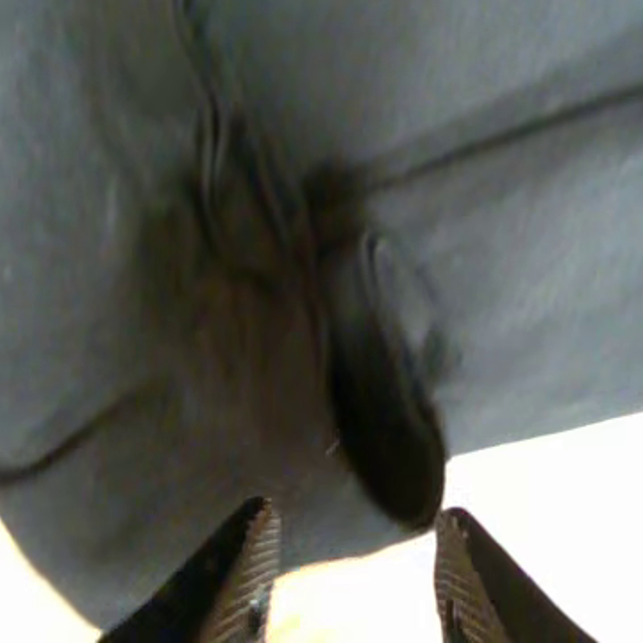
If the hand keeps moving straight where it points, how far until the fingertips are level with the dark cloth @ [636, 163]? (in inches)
3.8 inches ahead.
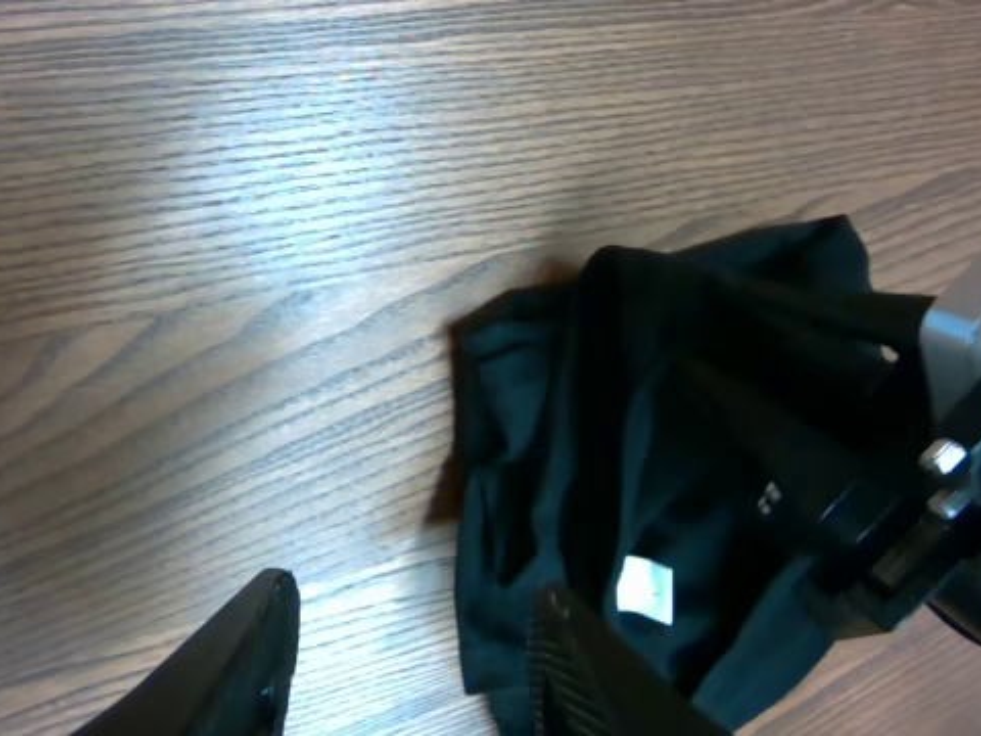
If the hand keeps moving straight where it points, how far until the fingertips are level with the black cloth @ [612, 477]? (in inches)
5.5 inches ahead.
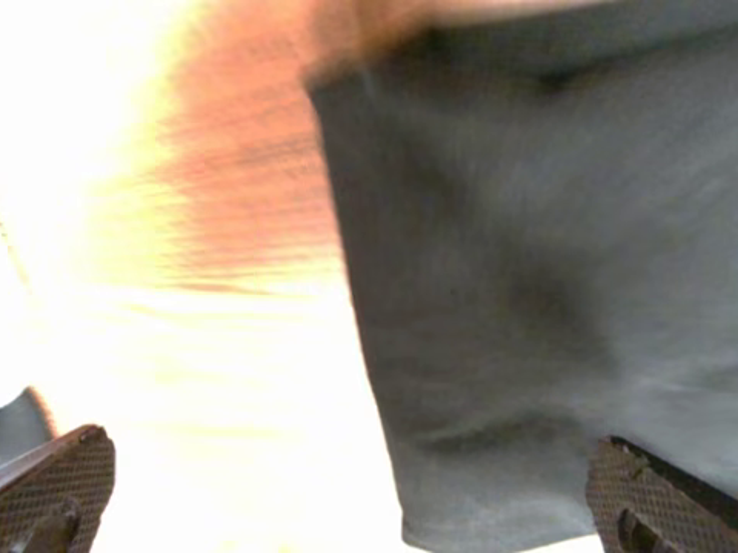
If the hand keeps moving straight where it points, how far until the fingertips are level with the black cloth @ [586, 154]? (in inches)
2.3 inches ahead.
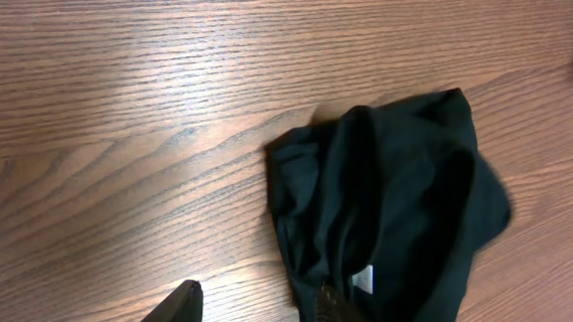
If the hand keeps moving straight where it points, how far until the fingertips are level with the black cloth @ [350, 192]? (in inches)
6.2 inches ahead.
